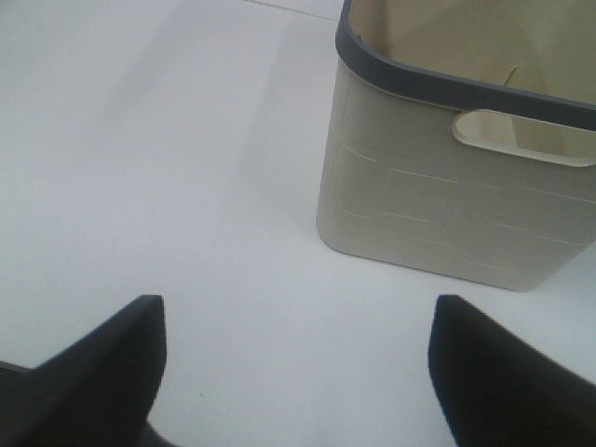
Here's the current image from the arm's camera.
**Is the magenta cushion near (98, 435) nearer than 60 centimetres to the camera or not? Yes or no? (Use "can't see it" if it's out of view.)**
can't see it

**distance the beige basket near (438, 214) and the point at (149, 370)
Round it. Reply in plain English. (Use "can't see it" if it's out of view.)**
It comes to 30 centimetres.

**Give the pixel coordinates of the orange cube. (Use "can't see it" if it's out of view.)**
can't see it

